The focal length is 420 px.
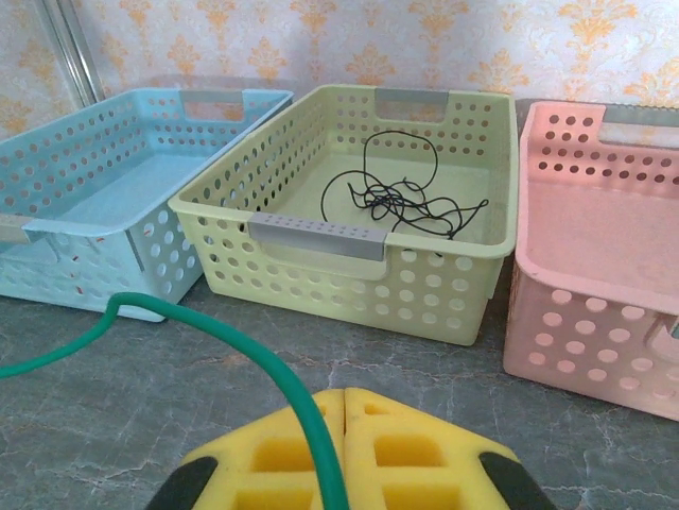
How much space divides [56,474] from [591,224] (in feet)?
1.366

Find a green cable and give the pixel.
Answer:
(139, 304)

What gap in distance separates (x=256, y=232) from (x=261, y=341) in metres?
0.078

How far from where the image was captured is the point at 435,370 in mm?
248

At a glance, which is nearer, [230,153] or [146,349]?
[146,349]

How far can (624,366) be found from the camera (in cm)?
20.3

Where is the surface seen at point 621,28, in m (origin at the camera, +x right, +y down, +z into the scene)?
(0.242, -0.195, 0.359)

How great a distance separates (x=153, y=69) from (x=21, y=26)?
18.7cm

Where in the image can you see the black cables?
(398, 202)

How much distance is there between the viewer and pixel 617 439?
8.23 inches

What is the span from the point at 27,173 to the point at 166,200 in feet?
0.715

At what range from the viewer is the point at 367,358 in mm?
256

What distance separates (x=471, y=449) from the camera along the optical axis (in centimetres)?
6.4

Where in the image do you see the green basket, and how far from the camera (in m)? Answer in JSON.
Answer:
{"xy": [318, 236], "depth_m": 0.224}

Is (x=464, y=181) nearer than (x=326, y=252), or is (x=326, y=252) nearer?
(x=326, y=252)

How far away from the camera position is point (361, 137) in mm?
487

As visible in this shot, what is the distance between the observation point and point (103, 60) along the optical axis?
65.2 cm

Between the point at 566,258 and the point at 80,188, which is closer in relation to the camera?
the point at 566,258

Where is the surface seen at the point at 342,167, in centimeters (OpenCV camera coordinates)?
(-0.2, -9.6, 47.3)

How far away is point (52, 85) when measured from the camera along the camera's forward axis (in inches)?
25.46
